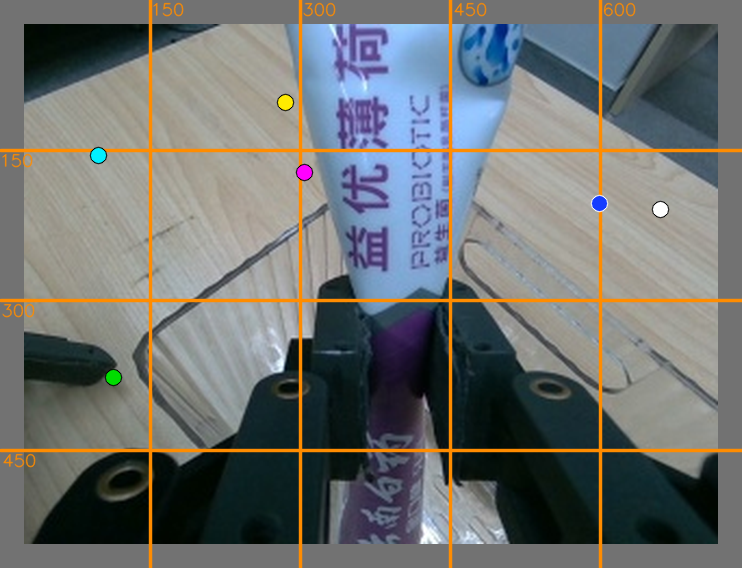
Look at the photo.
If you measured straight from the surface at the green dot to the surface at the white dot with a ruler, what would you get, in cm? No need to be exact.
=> ~32 centimeters
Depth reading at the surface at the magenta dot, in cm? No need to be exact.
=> ~28 centimeters
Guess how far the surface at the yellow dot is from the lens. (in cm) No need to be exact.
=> ~31 centimeters
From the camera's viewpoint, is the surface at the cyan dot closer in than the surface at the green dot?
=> no
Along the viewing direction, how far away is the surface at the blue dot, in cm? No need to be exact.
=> ~29 centimeters
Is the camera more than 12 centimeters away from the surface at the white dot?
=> yes
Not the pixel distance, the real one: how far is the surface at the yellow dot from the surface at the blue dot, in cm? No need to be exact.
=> ~21 centimeters
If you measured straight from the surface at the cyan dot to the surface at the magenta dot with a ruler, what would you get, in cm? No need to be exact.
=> ~12 centimeters
